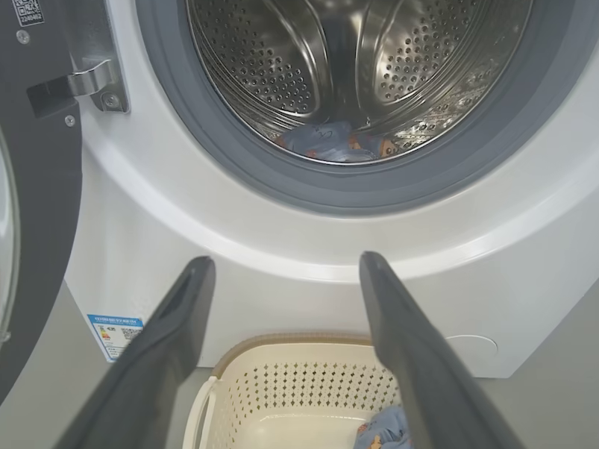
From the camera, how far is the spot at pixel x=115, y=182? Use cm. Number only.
31.0

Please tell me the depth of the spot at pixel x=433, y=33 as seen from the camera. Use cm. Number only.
50.6

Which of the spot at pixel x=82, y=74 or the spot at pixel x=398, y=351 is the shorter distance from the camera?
spot at pixel x=398, y=351

